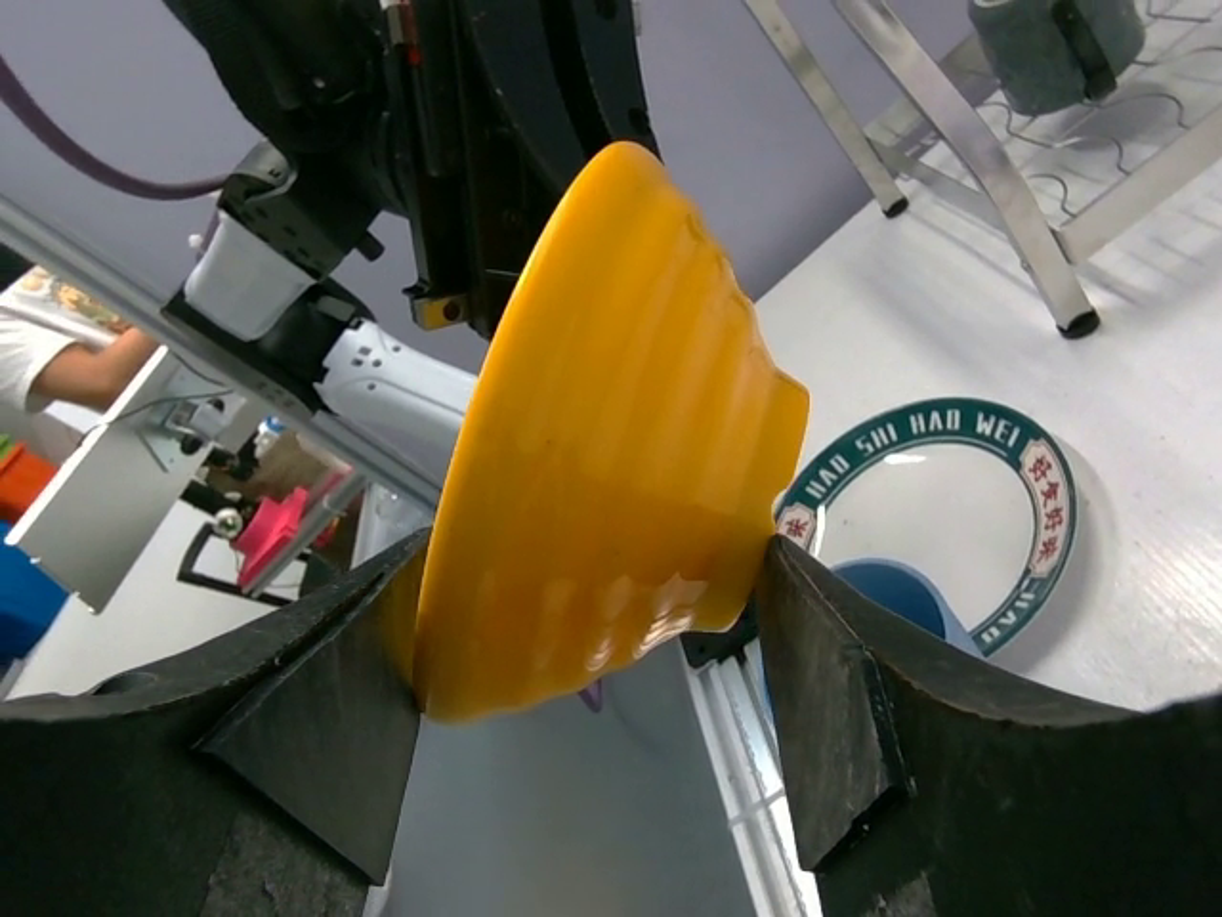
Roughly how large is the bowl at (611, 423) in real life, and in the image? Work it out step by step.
Actual size ≈ 8.3 cm
Opposite edges: (533, 705), (708, 232)
Size in pixels = √((708 − 533)² + (705 − 232)²) = 504 px
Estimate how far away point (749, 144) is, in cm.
72.2
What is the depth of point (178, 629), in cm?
195.5
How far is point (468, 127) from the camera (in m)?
0.204
